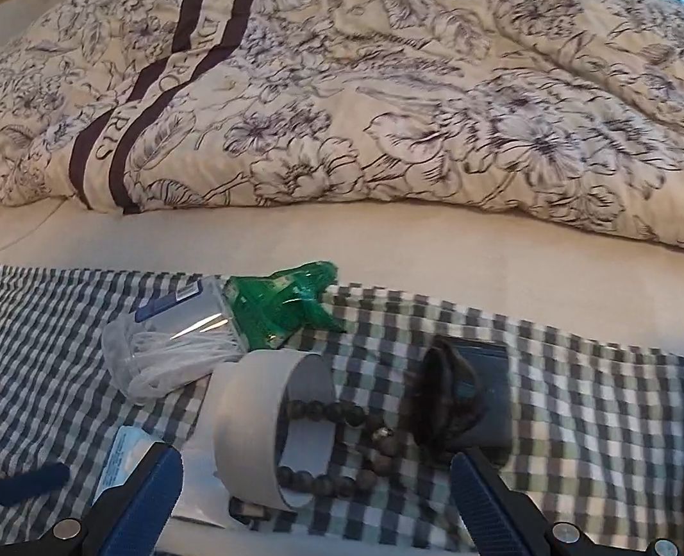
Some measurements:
Find which of the white tube at column 318, row 553 and point column 468, row 326 lies farther from the camera.
[a] the white tube at column 318, row 553
[b] point column 468, row 326
Answer:
b
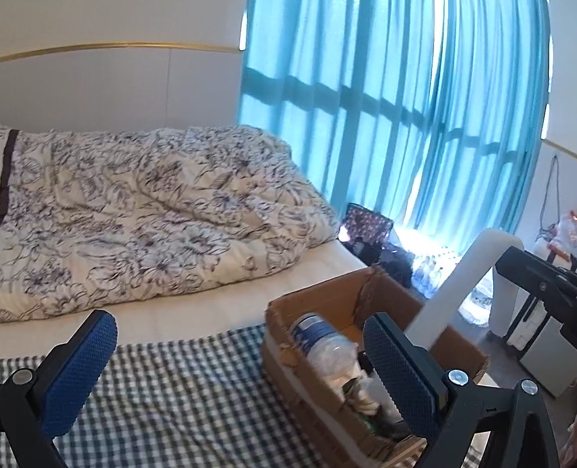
Find which of point column 444, row 188 and the plastic bottle at column 317, row 335 lies farther from the camera.
[a] the plastic bottle at column 317, row 335
[b] point column 444, row 188
Answer:
b
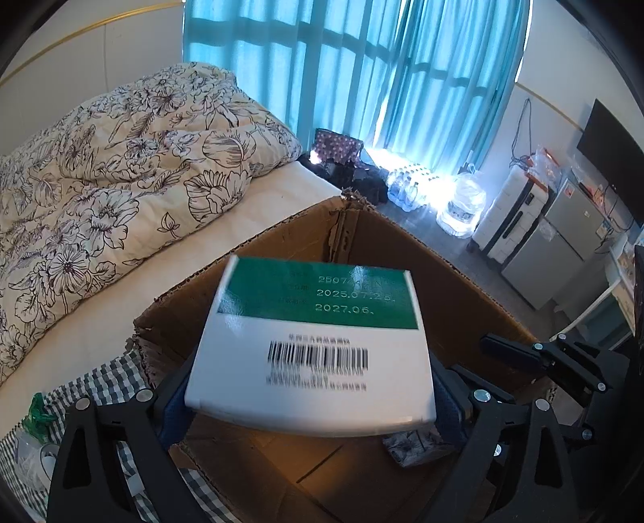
Find which of the green-and-white printed paperboard medicine box at column 310, row 346 and the floral-printed cloth quilt at column 121, row 161 lies farther from the camera.
[a] the green-and-white printed paperboard medicine box
[b] the floral-printed cloth quilt
Answer:
b
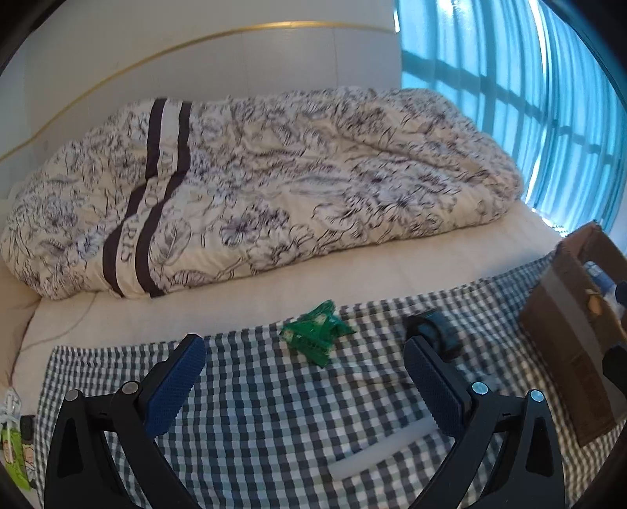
Find which of the checked cloth at column 255, row 411 and point column 274, row 260 lies farther from the camera.
[a] point column 274, row 260
[b] the checked cloth at column 255, row 411
Answer:
a
